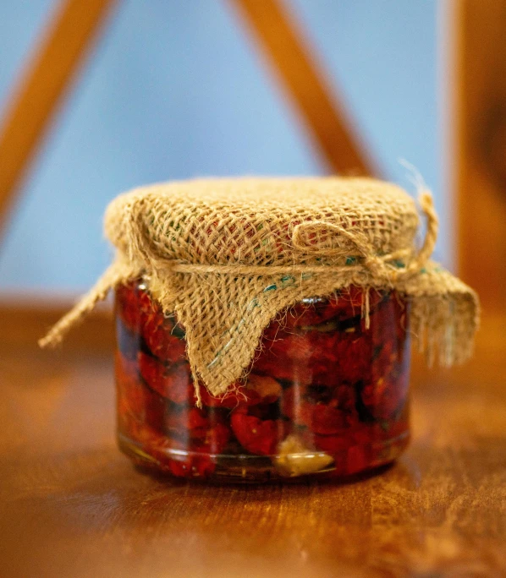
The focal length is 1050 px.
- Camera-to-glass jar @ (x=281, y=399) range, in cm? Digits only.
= 30.2
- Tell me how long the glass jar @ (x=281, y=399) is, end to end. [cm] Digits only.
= 8.5
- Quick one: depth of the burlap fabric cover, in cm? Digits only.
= 29.7
